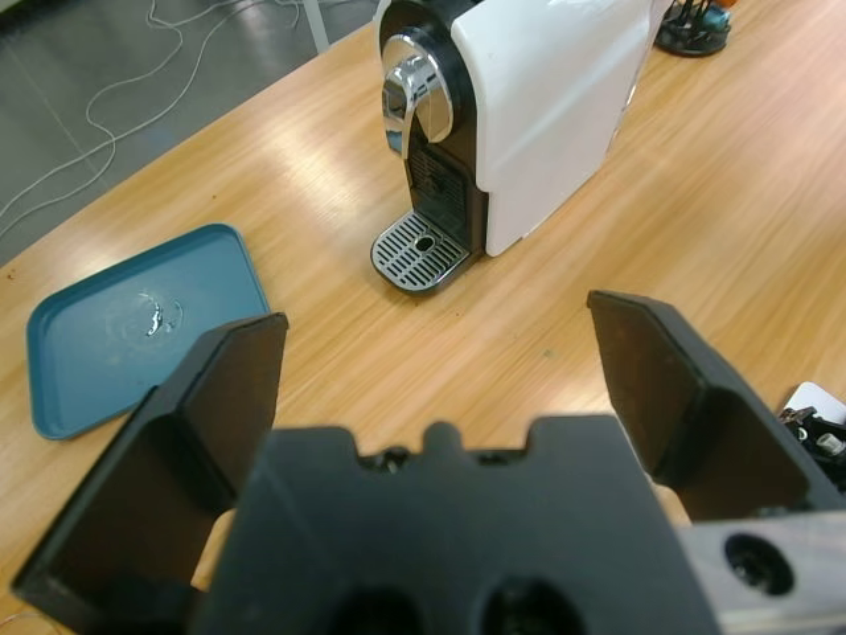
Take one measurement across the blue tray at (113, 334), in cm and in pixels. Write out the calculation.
Actual size ≈ 24.2 cm
Edges: (30, 382), (252, 271)
Size in the image = √((252 − 30)² + (382 − 271)²) = 248 px
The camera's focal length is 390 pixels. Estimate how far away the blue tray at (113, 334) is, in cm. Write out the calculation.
Depth = focal length × actual size / size in the image = 390 × 24.2 / 248 = 38.1 cm
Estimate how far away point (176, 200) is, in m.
0.469
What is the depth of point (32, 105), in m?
1.836
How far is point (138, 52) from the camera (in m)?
1.916
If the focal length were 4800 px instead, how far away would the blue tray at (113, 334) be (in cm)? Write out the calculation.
Depth = focal length × actual size / size in the image = 4800 × 24.2 / 248 = 468.4 cm
